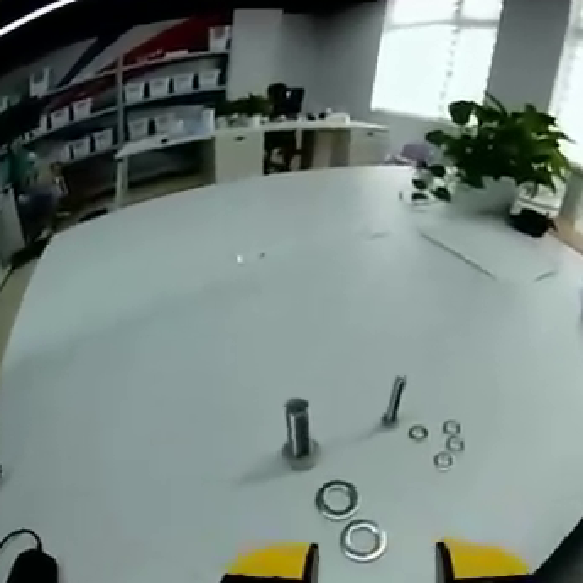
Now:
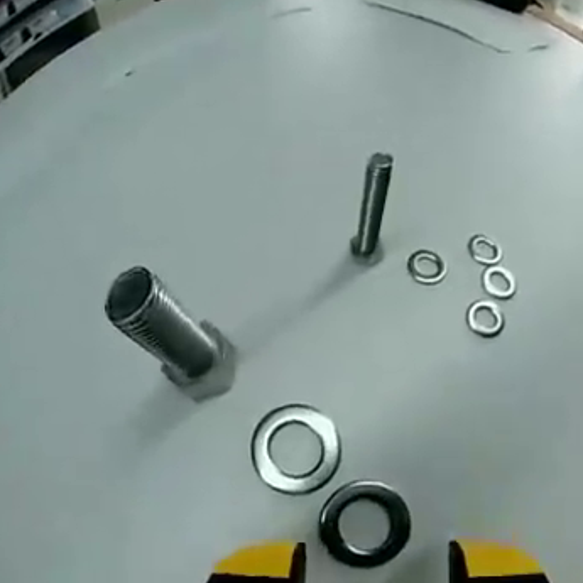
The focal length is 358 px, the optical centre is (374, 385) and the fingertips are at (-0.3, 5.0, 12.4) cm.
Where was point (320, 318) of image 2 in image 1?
[362, 447]
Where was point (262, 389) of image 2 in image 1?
[329, 471]
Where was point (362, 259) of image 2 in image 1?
[387, 424]
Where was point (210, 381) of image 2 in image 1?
[305, 460]
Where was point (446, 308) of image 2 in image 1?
[424, 454]
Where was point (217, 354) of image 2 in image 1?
[312, 447]
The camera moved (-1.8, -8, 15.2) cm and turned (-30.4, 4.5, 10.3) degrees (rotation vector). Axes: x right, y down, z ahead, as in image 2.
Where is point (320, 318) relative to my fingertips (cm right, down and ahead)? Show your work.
In image 1: (362, 447)
Lens distortion: too large to triangulate
Depth ≈ 15.4 cm
Right of the camera = (x - centre x) · depth / focal length = (320 - 374) · 15.4 / 358 = -2.3 cm
Down from the camera = (y - centre y) · depth / focal length = (318 - 385) · 15.4 / 358 = -2.9 cm
From the fingertips = (right, down, depth) - fingertips = (-2.3, -2.9, 15.4) - (-0.3, 5.0, 12.4) = (-2.0, -7.9, 3.0) cm
Is that point where the fingertips would close? no
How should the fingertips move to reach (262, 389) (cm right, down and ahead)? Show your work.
In image 1: (329, 471)
Lens distortion: small
Corrected for the turn = (329, 471) rotated by (30.4, -4.5, -10.3) degrees = (298, 287)
Disparity in y = 287 - 389 = -102 px
Pixels from centre = 287 - 385 = -98 px
Depth = (focal length · move down - pixels from centre · move ahead) / disparity = (358 · (-8) - (-98) · 15.2) / (-102) = (-2864 - (-1489.6)) / (-102) = -1374.4 / (-102) = 13.5 cm
Right of the camera = (x - centre x) · depth / focal length = (262 - 374) · 13.5 / 358 = -4.2 cm
Down from the camera = (y - centre y) · depth / focal length = (389 - 385) · 13.5 / 358 = 0.2 cm
From the fingertips = (right, down, depth) - fingertips = (-4.2, 0.2, 13.5) - (-0.3, 5.0, 12.4) = (-3.9, -4.8, 1.1) cm
Is that point where the fingertips would close? no
